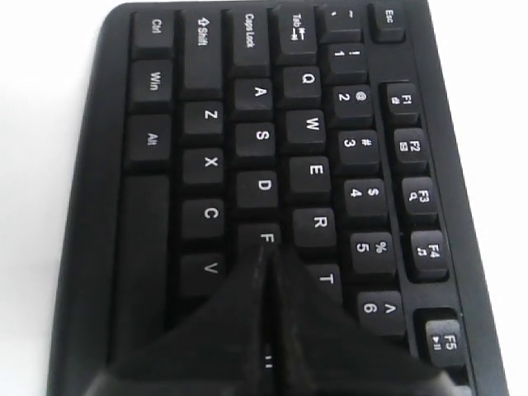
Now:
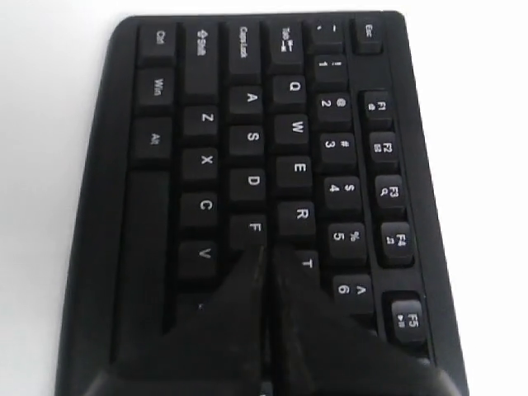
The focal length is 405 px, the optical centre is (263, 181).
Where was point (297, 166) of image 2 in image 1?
[313, 168]
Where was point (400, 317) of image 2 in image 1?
[436, 338]
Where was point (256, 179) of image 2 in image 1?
[267, 183]
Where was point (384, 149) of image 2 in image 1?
[410, 148]
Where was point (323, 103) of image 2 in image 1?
[341, 97]
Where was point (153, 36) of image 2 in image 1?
[148, 25]
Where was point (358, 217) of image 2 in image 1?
[384, 225]
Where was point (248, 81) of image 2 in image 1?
[256, 73]
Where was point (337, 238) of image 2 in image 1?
[360, 249]
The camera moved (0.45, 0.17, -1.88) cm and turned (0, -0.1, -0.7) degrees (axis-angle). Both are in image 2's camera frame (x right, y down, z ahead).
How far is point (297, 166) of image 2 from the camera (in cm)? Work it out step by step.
Same point in image 1: (313, 168)
Lens distortion: small
Corrected for the turn = (313, 168) rotated by (0, 0.1, 0.7) degrees = (314, 169)
Parallax in x = 314 - 297 = 17 px
Pixels from centre = 314 - 263 = 51 px
Depth = (focal length × move right - pixels from centre × move ahead) / parallax = (405 × 0.45 - 51 × (-1.88)) / 17 = (182.25 - (-95.88)) / 17 = 278.13 / 17 = 16.4 cm
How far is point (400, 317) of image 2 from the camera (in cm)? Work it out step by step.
Same point in image 1: (436, 338)
Lens distortion: small
Corrected for the turn = (436, 338) rotated by (0, 0.1, 0.7) degrees = (435, 340)
Parallax in x = 435 - 400 = 35 px
Pixels from centre = 435 - 263 = 172 px
Depth = (focal length × move right - pixels from centre × move ahead) / parallax = (405 × 0.45 - 172 × (-1.88)) / 35 = (182.25 - (-323.36)) / 35 = 505.61 / 35 = 14.4 cm
